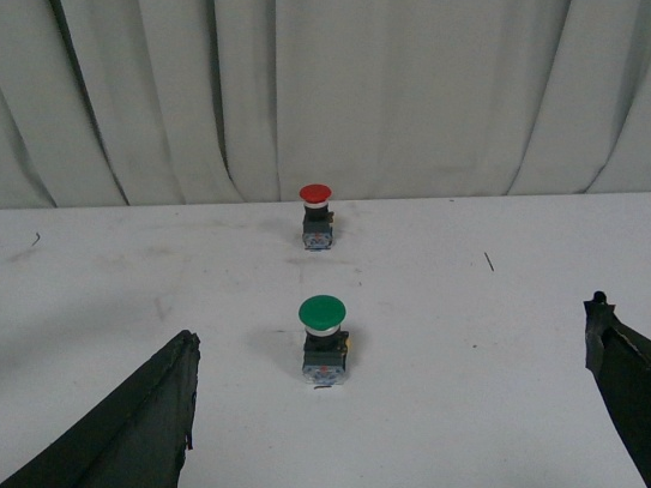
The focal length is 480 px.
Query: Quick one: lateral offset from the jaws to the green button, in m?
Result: left: 0.018
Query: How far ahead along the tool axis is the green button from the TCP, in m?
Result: 0.224
